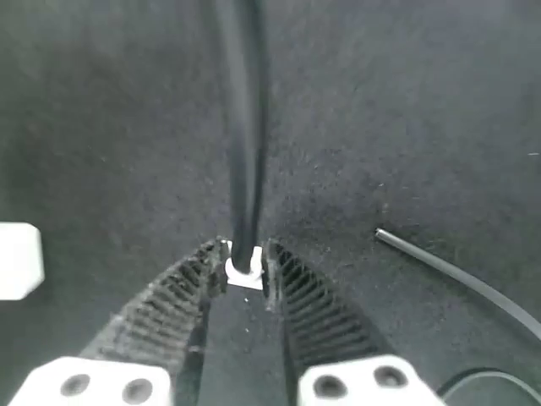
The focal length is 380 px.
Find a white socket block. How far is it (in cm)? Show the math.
Pixel: (16, 260)
Edges: (22, 222), (22, 299)
Apparent size = 299 - 222 = 77 px
True size ~ 3.4 cm
Depth = focal length * true size / apparent size = 380 * 3.4 / 77 = 16.8 cm
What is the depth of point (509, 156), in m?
0.166
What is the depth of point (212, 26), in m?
0.157
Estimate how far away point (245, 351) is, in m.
0.184
